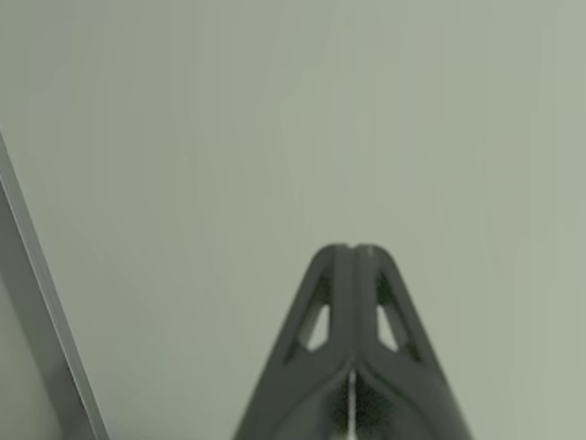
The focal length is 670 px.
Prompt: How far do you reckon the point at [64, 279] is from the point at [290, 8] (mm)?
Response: I'd say 421 millimetres.

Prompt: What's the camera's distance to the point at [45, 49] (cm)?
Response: It's 65.1 centimetres away.

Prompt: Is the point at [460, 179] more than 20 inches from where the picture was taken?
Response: Yes

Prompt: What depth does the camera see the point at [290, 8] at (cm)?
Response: Depth: 59.5 centimetres.

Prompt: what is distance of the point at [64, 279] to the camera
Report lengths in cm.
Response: About 79.1 centimetres from the camera.

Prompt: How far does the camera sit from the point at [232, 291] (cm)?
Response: Looks like 76.4 centimetres.

